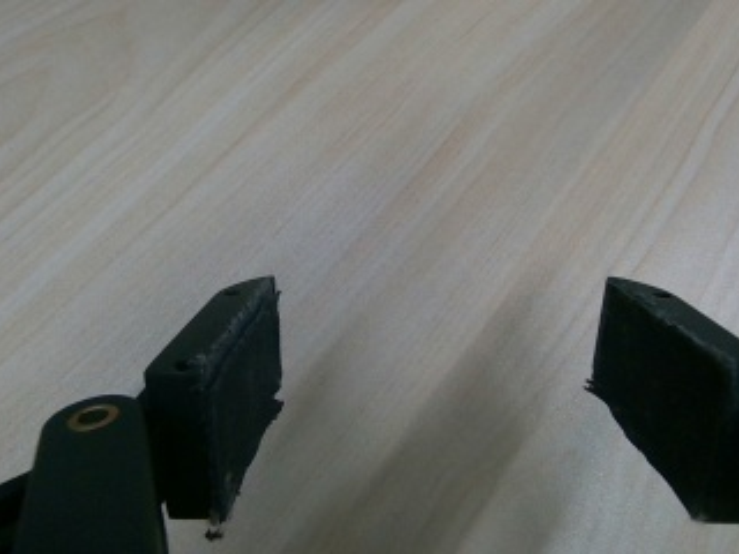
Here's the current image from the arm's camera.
How far back from the lens is point 428,446? Tell me briefly. Maybe 12.0 centimeters.
How much distance separates the camera from point 299,192? Answer in a sentence. I'd say 14.3 centimeters.
distance from camera to point 338,478? Answer in a sentence. I'd estimate 11.7 centimeters.
